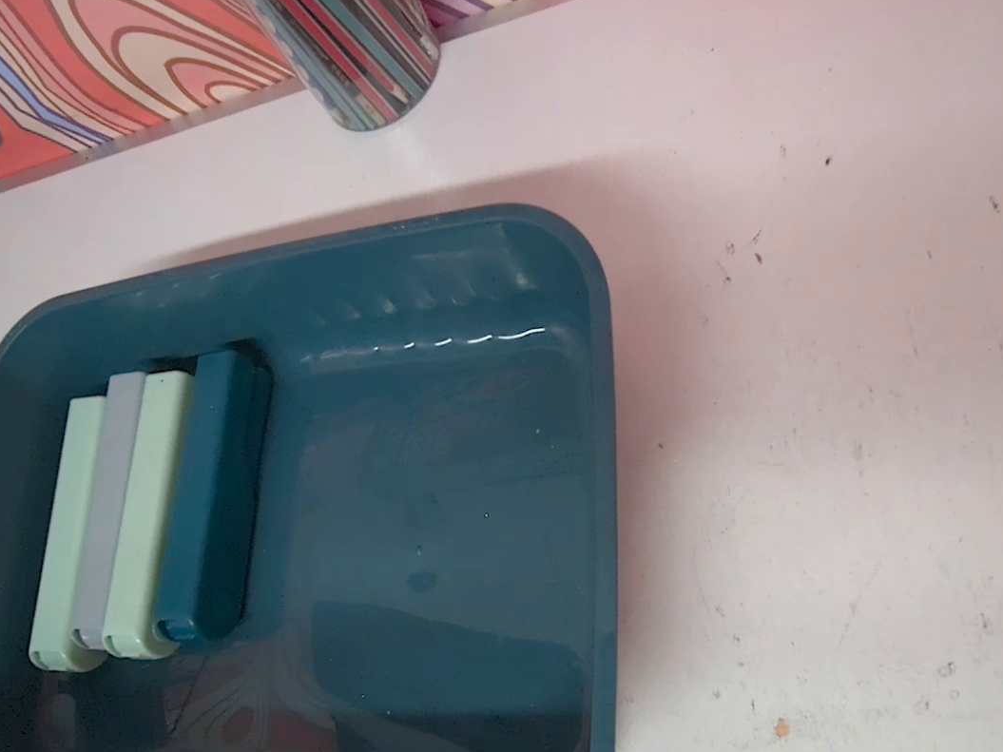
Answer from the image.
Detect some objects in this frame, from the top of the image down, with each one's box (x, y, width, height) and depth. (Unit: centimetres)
1. cream plastic object: [103, 372, 90, 287], 32.2 cm
2. cream plastic object: [71, 372, 74, 277], 36.2 cm
3. cream plastic object: [29, 395, 78, 277], 34.0 cm

